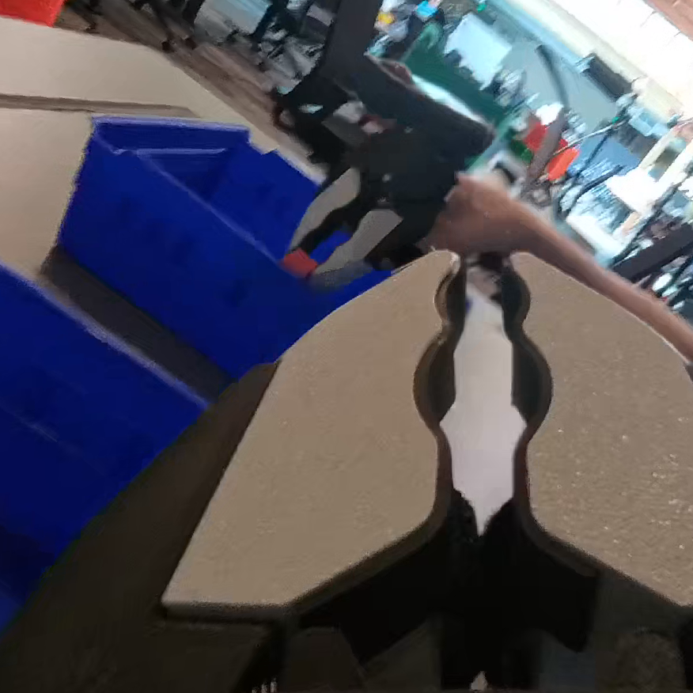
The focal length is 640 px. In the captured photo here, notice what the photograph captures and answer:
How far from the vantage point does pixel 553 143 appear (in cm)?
185.8

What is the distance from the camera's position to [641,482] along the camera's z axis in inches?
2.79

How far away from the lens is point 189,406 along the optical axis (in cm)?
29.3

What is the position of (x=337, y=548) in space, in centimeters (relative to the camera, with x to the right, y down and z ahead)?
(0.0, 2.2, 7.2)

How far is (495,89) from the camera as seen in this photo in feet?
14.59

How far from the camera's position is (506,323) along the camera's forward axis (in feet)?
0.39

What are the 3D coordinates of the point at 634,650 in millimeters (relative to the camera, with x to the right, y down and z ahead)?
(27, 28, 56)

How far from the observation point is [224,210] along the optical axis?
0.67 m

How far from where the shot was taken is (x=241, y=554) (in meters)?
0.07

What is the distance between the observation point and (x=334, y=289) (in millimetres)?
478

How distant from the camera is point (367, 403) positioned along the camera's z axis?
0.295 feet
